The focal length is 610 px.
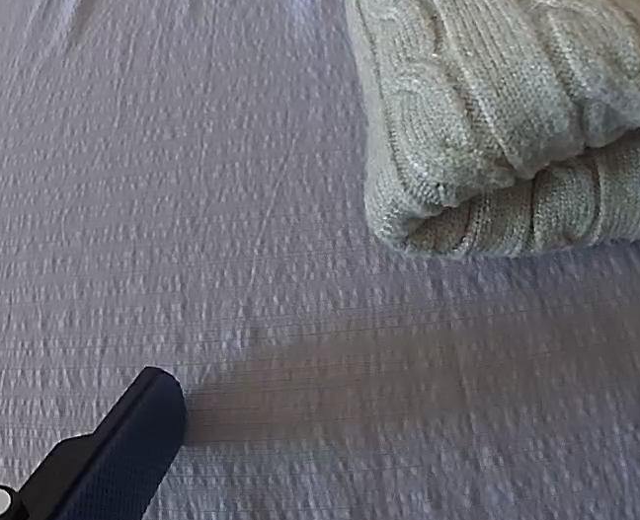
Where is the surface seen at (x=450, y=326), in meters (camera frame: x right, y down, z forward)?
(0.026, 0.014, 0.120)

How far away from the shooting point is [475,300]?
0.399 ft

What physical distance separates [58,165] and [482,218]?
0.111m

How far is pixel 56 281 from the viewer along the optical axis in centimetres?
13.7

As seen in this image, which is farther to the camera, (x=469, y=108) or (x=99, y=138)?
(x=99, y=138)

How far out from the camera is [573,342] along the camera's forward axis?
0.115 metres

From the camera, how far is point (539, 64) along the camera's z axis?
0.088m

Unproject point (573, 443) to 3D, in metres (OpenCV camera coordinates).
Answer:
(0.047, 0.037, 0.106)

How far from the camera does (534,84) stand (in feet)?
0.290

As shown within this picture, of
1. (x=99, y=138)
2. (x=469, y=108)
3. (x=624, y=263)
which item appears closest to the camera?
(x=469, y=108)

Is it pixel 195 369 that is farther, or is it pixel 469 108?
pixel 195 369

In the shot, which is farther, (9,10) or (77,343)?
(9,10)

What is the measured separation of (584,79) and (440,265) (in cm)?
5.3

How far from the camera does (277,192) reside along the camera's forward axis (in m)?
0.139

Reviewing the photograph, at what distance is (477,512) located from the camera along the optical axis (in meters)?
0.104

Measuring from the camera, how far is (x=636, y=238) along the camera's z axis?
11.6cm

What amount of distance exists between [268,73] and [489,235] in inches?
3.09

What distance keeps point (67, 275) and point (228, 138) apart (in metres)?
0.052

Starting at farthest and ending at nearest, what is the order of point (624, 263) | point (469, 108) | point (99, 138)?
point (99, 138) → point (624, 263) → point (469, 108)

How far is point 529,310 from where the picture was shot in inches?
4.69

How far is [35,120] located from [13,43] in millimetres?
42

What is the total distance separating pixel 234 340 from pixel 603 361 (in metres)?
0.076

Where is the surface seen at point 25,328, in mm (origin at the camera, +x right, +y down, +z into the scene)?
(-71, 17, 133)
